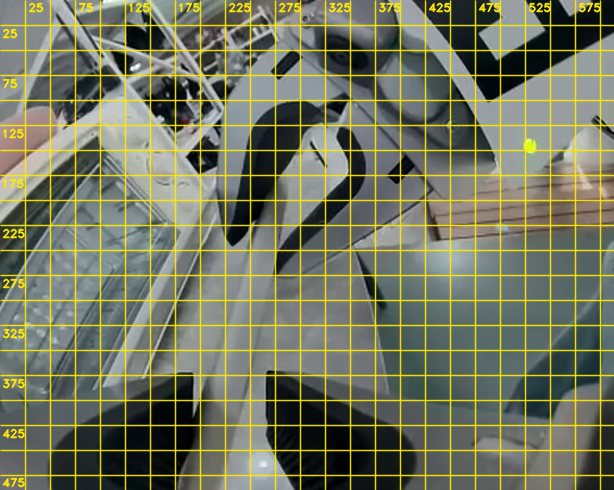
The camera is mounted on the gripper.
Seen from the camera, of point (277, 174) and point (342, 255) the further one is point (342, 255).
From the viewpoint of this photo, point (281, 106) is 10.7 cm away.
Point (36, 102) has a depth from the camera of 79.0 cm.
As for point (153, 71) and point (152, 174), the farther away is point (153, 71).
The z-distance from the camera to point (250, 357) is 10.5 cm.
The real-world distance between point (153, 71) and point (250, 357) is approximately 142.7 cm.
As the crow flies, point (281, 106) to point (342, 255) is 19.6 cm.
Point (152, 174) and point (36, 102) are 172.8 cm apart.
